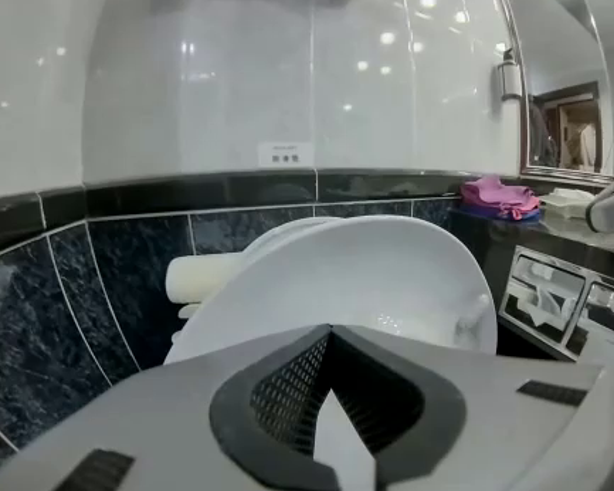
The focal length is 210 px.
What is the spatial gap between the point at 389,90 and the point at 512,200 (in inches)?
14.84

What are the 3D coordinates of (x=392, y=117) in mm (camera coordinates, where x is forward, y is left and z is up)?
(371, -173, 265)

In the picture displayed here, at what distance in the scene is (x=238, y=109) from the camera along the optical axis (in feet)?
1.060

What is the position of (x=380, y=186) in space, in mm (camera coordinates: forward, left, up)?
(415, -153, 121)

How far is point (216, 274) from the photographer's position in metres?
0.326

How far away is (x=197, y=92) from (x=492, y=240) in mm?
652

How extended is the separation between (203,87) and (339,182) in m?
0.306

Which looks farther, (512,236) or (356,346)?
(512,236)

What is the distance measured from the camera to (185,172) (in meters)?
0.342

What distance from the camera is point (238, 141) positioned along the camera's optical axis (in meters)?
0.341

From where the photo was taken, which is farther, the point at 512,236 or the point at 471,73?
the point at 471,73

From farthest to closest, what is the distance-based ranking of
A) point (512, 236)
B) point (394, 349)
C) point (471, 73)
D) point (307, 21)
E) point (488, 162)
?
1. point (488, 162)
2. point (471, 73)
3. point (512, 236)
4. point (307, 21)
5. point (394, 349)

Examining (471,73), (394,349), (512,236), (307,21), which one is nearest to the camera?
(394,349)

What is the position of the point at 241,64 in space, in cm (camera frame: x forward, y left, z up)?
(29.5, 12.5, 31.3)

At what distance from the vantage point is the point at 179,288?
311 millimetres

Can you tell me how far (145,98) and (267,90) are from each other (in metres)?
0.225

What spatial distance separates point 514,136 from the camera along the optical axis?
0.445m

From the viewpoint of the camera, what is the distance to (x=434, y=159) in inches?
16.52

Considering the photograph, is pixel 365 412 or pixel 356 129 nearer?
pixel 365 412

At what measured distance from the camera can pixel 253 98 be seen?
12.62 inches

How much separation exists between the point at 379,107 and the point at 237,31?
312 mm

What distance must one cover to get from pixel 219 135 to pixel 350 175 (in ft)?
0.835

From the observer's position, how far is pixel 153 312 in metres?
0.413
